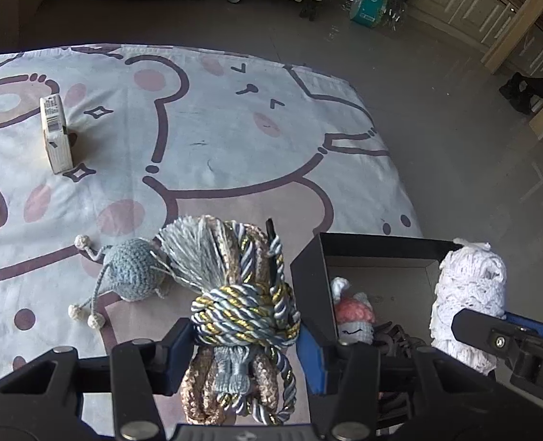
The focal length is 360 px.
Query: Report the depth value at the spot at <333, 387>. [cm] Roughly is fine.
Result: 10
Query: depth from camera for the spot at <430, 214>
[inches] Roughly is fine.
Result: 30
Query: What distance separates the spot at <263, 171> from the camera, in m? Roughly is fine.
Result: 0.42
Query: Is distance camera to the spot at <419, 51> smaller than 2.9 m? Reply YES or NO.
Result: YES
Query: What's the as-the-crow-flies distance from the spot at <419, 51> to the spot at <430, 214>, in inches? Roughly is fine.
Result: 39
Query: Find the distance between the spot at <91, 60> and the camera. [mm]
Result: 432
